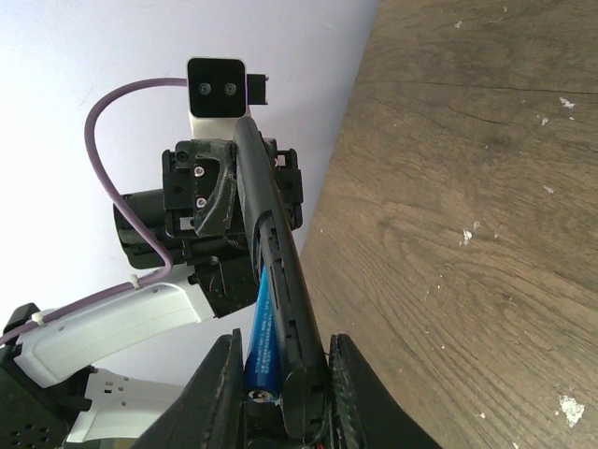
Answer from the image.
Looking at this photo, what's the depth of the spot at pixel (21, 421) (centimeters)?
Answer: Around 34.1 cm.
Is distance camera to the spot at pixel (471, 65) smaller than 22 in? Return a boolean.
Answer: true
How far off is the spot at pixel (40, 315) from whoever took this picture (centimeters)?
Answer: Estimated at 35.7 cm.
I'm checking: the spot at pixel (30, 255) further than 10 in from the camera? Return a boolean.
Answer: true
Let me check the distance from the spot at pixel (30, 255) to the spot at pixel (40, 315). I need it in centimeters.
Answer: Somewhere around 35.5 cm.
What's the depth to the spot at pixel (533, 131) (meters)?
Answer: Looks like 0.315 m.
